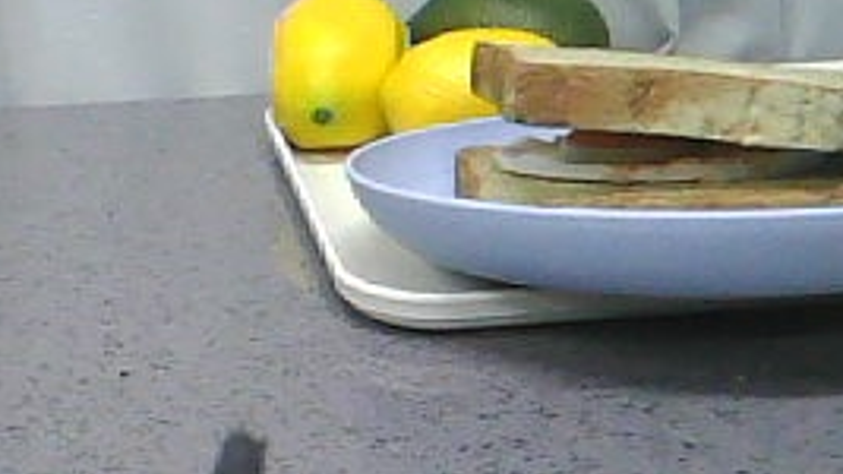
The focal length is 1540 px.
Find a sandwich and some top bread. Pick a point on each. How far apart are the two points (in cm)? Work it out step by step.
Sandwich: at (645, 131), depth ≈ 45.4 cm
Top bread: at (573, 90), depth ≈ 45.1 cm
Gap across the image ≈ 2.5 cm
Depth gap = 45.4 − 45.1 = 0.3 cm
Distance = √(gap across the image² + depth gap²) = √(2.5² + 0.3²) = 2.5 cm
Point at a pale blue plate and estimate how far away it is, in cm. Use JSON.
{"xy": [771, 263], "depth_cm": 40.8}
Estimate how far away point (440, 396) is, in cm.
44.1
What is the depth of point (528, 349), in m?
0.47
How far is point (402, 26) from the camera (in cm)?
66.6
